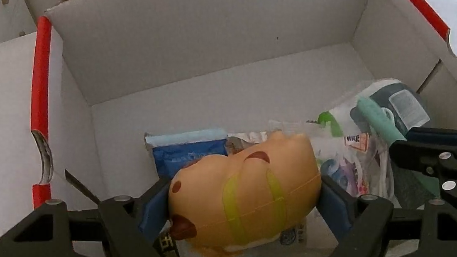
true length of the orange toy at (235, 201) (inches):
2.6
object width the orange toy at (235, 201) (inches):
1.5
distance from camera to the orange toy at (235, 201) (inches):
4.6
